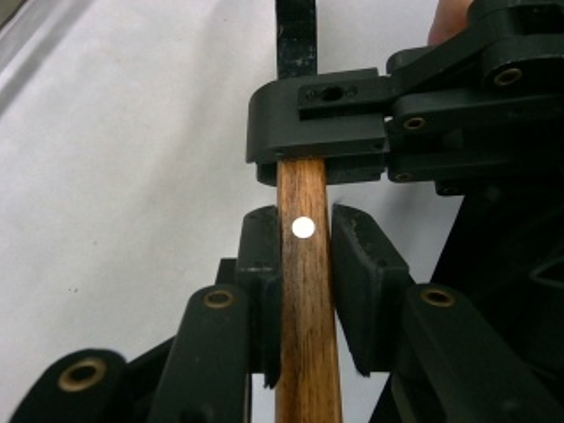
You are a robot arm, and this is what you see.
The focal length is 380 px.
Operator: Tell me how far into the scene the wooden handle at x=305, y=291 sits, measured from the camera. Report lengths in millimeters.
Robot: 86
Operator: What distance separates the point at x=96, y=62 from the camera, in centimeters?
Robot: 18.7
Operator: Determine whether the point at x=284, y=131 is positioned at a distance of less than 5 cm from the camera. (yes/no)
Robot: No.
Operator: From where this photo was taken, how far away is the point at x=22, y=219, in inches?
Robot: 6.5
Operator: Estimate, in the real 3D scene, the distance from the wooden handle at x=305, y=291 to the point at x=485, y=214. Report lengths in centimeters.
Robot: 15.6
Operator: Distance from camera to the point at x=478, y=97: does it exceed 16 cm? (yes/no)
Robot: No.
